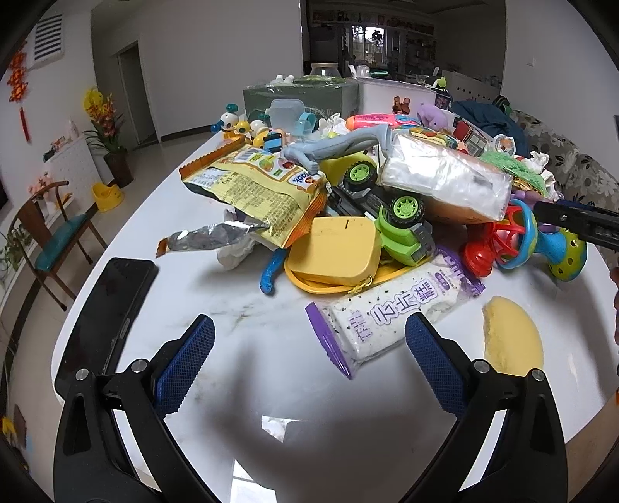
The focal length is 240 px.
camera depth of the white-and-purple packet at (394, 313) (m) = 0.141
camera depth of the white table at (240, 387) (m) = 0.124
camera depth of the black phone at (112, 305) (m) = 0.152
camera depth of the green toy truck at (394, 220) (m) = 0.152
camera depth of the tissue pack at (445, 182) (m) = 0.131
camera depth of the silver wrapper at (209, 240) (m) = 0.142
